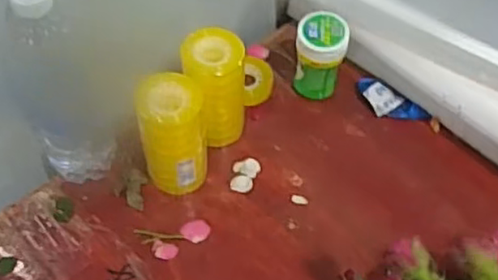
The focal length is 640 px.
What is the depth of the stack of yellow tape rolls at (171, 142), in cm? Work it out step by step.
Endpoints: (166, 72), (176, 196)
Physical size ≈ 12.0 cm
Apparent size = √((176 - 166)² + (196 - 72)²) = 124 px
Depth = focal length × physical size / apparent size = 640 × 12.0 / 124 = 61.9 cm
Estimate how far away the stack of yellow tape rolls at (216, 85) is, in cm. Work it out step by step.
Endpoints: (213, 27), (213, 148)
Physical size ≈ 12.2 cm
Apparent size = 148 - 27 = 121 px
Depth = focal length × physical size / apparent size = 640 × 12.2 / 121 = 64.5 cm
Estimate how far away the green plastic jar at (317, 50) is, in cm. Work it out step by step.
Endpoints: (326, 11), (313, 100)
Physical size ≈ 9.8 cm
Apparent size = √((326 - 313)² + (100 - 11)²) = 90 px
Depth = focal length × physical size / apparent size = 640 × 9.8 / 90 = 69.7 cm
